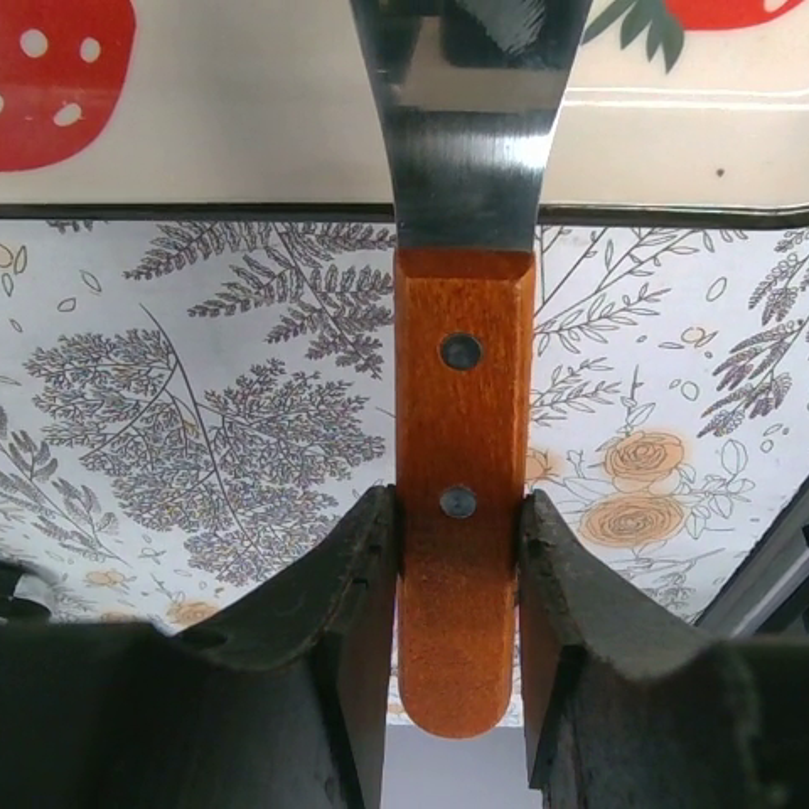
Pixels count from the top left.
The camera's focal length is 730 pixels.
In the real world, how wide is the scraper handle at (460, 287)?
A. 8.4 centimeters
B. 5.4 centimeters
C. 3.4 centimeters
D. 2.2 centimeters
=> D. 2.2 centimeters
